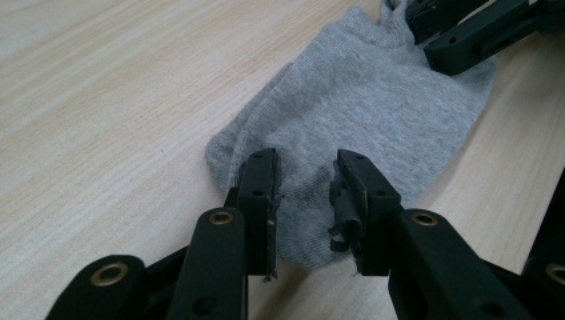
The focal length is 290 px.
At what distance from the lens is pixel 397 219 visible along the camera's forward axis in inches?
2.75

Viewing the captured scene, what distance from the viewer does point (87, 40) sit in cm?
14.2

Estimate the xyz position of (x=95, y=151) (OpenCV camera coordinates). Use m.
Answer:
(-0.076, -0.004, 0.117)

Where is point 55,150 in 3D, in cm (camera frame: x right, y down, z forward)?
(-9.1, -0.4, 11.5)

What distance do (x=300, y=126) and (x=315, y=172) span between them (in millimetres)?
19

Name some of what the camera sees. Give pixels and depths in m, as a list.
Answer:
- sock [359,100]: 0.127 m

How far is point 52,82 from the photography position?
12.9 cm

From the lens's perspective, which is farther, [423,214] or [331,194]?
[331,194]

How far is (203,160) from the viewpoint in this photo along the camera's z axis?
119mm

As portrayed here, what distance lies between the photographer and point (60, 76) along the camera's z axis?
5.13 inches

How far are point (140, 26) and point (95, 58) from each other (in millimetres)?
29

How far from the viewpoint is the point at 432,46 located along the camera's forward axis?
14.0cm

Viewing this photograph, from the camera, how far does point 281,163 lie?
0.100m

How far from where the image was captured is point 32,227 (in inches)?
3.99

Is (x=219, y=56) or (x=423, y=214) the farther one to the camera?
(x=219, y=56)

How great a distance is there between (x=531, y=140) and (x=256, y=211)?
15.7cm

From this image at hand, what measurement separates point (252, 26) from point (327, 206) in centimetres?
11.5

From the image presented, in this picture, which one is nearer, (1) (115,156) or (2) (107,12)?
(1) (115,156)
